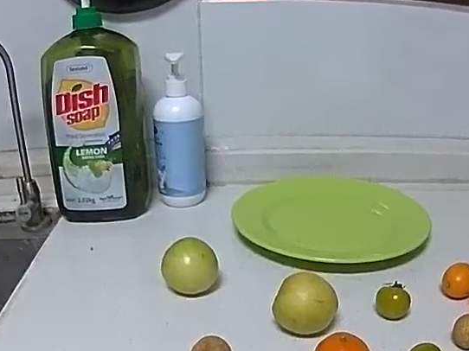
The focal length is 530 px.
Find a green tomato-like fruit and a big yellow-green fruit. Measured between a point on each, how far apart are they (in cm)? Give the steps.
Green tomato-like fruit: at (395, 301), depth ≈ 42.6 cm
Big yellow-green fruit: at (304, 309), depth ≈ 40.0 cm
Difference in the image plane ≈ 8.0 cm
Depth difference = 42.6 - 40.0 = 2.6 cm
Straight-line distance = √(difference in the image plane² + depth difference²) = √(8.0² + 2.6²) = 8.4 cm
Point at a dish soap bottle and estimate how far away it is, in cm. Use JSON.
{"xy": [92, 90], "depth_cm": 54.7}
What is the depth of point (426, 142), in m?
0.711
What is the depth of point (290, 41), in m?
0.647
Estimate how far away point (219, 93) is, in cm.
68.0
